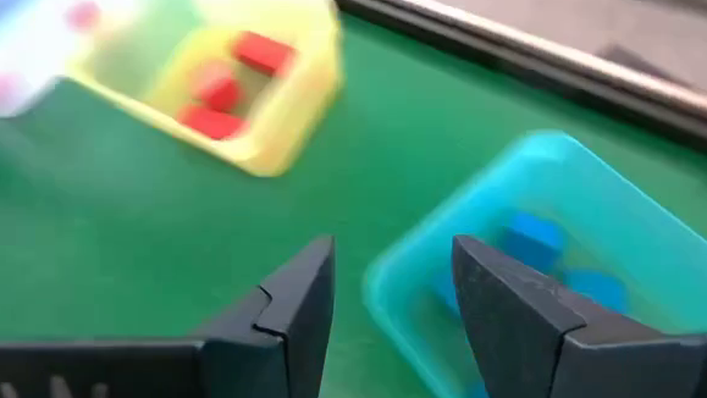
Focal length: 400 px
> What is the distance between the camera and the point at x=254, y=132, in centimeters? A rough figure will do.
24
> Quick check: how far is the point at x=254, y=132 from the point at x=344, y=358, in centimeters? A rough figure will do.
14
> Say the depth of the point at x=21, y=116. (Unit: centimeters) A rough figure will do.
39
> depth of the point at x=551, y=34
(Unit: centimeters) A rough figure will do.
127
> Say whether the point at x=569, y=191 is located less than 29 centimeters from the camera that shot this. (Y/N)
Y.
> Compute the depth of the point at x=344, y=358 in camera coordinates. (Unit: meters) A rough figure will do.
0.24
